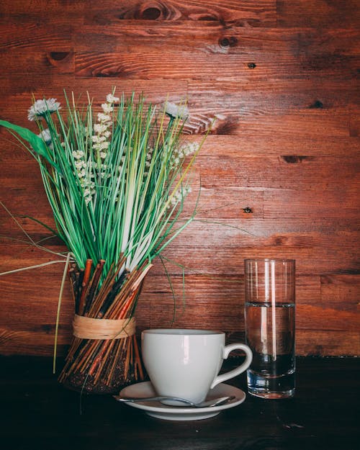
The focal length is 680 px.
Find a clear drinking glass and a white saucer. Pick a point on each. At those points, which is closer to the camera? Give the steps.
Clear drinking glass: at (271, 327), depth ≈ 83.7 cm
White saucer: at (181, 410), depth ≈ 72.7 cm
Compare the depths: 72.7 < 83.7
Answer: white saucer
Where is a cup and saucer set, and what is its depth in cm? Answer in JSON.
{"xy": [185, 374], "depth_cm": 76.0}
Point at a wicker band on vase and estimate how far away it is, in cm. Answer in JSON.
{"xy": [103, 327], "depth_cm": 82.6}
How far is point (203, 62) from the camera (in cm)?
108.6
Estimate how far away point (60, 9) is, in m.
1.094
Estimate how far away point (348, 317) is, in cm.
104.9
